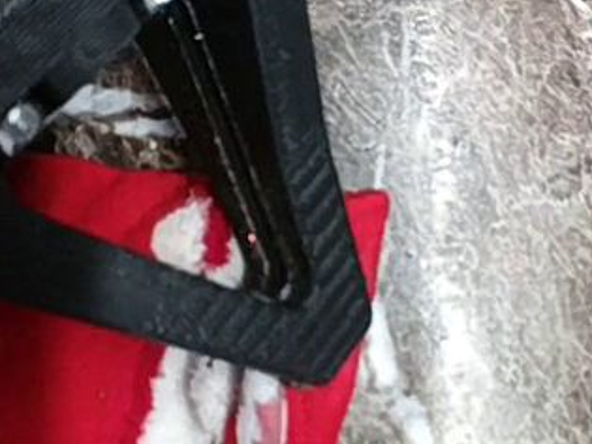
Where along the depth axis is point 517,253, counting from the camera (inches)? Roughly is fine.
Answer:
Around 5 in.
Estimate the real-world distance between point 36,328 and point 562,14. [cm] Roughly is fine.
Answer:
Around 12 cm.
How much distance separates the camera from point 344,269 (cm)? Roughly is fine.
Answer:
Around 10 cm.
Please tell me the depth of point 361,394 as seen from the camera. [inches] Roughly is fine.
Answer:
Around 5 in.
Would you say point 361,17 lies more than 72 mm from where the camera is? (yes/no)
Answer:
Yes.
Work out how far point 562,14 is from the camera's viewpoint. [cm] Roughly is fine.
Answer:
Around 13 cm.
